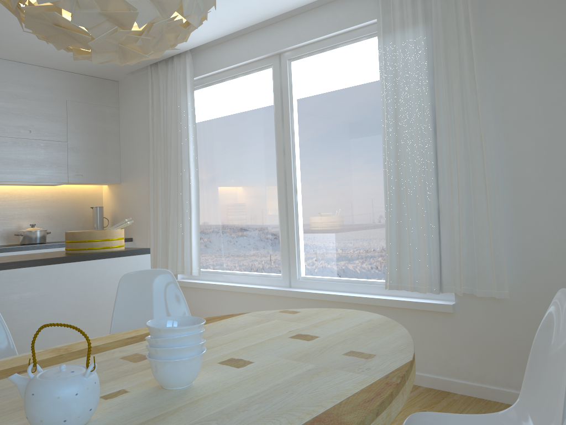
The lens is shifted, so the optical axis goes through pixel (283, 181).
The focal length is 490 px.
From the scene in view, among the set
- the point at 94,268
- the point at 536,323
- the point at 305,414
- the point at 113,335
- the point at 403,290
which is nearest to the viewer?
the point at 305,414

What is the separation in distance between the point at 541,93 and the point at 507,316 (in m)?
1.28

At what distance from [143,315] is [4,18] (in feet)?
8.89

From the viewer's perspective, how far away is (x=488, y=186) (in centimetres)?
282

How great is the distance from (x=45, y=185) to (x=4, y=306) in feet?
8.91

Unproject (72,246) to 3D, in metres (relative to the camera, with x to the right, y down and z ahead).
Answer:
(-1.36, 0.42, 3.16)

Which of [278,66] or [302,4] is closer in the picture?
[302,4]

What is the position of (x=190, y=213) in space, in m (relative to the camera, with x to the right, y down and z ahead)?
(-0.85, 0.29, 4.52)

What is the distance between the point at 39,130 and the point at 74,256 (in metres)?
2.39

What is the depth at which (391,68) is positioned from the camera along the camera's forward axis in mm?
3294

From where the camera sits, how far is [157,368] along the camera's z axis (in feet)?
3.92

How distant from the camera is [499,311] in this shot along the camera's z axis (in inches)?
112

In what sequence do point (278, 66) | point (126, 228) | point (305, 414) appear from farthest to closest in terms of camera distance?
point (126, 228), point (278, 66), point (305, 414)

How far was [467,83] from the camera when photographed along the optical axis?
9.63ft

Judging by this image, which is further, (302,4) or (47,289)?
(302,4)

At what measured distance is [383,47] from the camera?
3.29 meters

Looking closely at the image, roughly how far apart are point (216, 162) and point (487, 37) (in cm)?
256

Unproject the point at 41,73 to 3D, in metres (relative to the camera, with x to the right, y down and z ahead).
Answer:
(-2.40, -1.07, 4.86)

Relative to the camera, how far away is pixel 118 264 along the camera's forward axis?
10.3 ft

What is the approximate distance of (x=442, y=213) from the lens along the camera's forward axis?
118 inches

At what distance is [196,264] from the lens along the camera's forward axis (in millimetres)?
4481

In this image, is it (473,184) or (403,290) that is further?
(403,290)

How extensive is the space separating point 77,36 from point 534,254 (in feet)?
8.40
